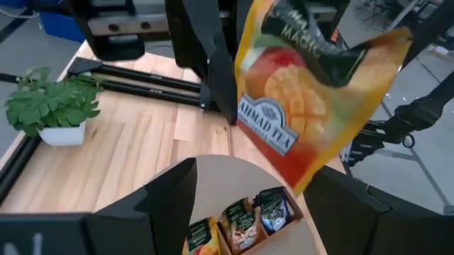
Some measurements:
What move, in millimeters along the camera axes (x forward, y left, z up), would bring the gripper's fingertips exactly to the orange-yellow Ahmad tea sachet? (-26, -21, 35)
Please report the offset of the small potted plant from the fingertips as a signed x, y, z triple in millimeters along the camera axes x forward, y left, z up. (244, 287, 55)
